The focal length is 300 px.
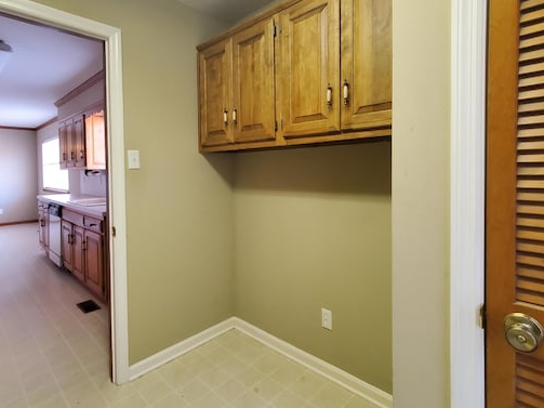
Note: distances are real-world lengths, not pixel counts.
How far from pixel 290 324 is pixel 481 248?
1549 mm

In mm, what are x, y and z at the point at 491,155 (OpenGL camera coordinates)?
(542, 125, -766)

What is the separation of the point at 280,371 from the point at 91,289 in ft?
7.08

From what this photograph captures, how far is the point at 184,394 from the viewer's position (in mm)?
1751

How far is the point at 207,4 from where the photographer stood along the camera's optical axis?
6.37 ft

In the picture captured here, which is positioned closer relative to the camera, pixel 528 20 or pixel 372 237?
pixel 528 20

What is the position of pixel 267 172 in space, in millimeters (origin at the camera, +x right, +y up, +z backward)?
(-40, 236, -2131)

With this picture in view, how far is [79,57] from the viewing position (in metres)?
2.72

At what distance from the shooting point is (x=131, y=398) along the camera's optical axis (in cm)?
171

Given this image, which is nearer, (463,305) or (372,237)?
(463,305)

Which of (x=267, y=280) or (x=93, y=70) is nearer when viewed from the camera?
(x=267, y=280)

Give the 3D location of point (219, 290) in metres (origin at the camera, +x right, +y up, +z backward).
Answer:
(-0.43, -0.67, -2.35)

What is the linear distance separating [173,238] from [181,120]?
819 millimetres

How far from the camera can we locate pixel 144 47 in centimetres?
174

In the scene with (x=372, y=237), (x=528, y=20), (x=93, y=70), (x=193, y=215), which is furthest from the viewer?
(x=93, y=70)

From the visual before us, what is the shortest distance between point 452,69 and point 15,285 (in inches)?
173

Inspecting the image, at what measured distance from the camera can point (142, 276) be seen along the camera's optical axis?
1.88 m

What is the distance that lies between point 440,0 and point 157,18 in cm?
170

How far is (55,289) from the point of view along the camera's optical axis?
10.5 ft

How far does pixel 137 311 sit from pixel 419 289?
1.67m

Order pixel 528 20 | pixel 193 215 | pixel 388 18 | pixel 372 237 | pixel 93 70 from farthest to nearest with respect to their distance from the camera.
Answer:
pixel 93 70, pixel 193 215, pixel 372 237, pixel 388 18, pixel 528 20

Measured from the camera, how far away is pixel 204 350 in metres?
2.17

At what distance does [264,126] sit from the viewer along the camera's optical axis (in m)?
1.68
